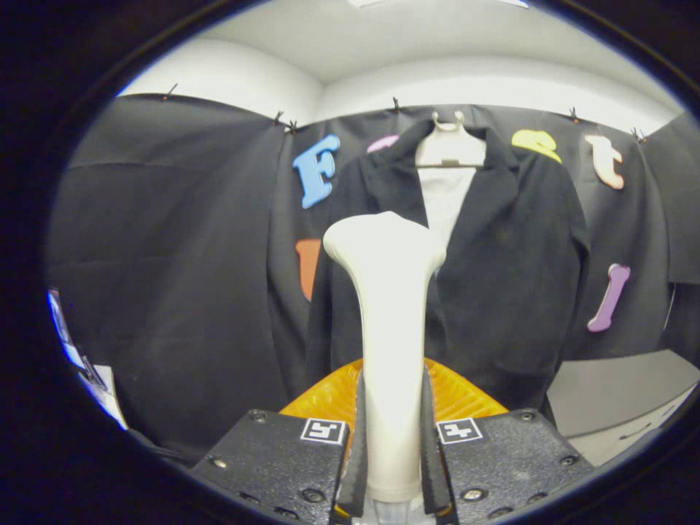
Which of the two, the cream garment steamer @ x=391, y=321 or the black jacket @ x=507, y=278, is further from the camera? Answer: the black jacket
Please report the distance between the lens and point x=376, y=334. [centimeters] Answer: 11.3 cm
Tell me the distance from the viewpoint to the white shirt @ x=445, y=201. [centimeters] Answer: 29.6 cm
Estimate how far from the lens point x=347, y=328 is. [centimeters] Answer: 31.9 cm
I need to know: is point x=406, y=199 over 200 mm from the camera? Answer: yep
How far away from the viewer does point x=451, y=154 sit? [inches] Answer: 12.1 in
